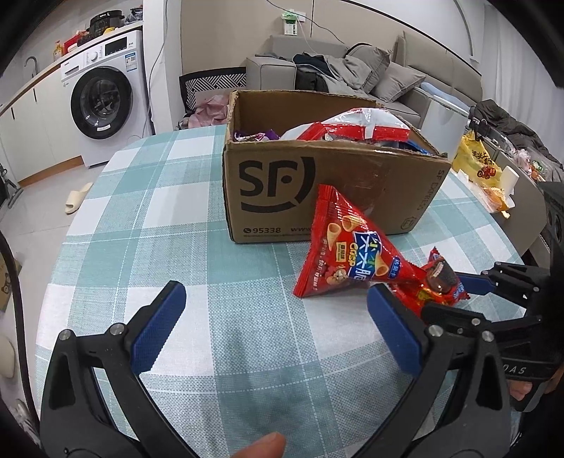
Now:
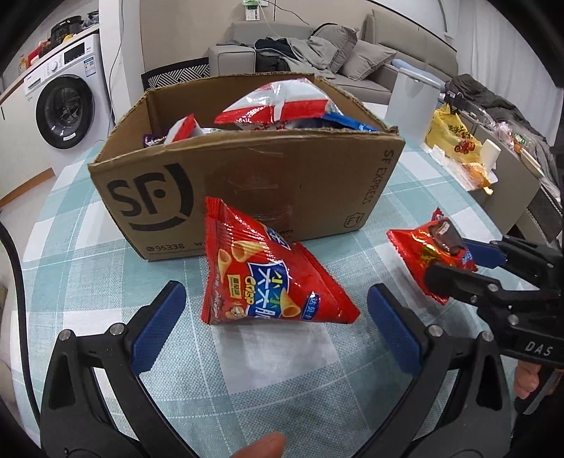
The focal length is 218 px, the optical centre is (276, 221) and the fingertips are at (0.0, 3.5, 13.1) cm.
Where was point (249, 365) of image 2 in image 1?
[338, 331]
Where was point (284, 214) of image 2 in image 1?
[367, 210]
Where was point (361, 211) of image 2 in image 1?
[415, 216]
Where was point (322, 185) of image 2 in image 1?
[397, 190]
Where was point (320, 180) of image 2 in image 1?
[397, 187]
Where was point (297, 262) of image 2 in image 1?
[383, 237]
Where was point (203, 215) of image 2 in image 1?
[316, 200]
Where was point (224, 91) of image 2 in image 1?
[303, 105]
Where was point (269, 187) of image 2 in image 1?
[365, 187]
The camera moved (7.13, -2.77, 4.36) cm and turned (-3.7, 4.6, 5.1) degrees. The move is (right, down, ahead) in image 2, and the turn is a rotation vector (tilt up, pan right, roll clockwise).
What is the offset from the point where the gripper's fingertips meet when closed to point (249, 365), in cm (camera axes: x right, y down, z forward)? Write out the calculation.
Same point in image 1: (338, 331)
Lens distortion: too large to triangulate
Estimated depth ≈ 14.6 cm
Right of the camera ≈ -2.2 cm
Down from the camera ≈ 11.5 cm
From the fingertips = (right, down, depth) - fingertips = (-2.2, 11.5, 14.6) - (0.0, 3.5, 13.1) = (-2.2, 8.0, 1.5) cm
If I closed now, would that point be between the fingertips? no
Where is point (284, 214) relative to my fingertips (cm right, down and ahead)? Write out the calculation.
Same point in image 1: (367, 210)
Lens distortion: too large to triangulate
Estimated depth ≈ 18.3 cm
Right of the camera = (x - centre x) × depth / focal length = (284 - 276) × 18.3 / 218 = 0.7 cm
Down from the camera = (y - centre y) × depth / focal length = (214 - 221) × 18.3 / 218 = -0.6 cm
From the fingertips = (right, down, depth) - fingertips = (0.7, -0.6, 18.3) - (0.0, 3.5, 13.1) = (0.7, -4.1, 5.2) cm
If I closed now, would that point be between the fingertips? no
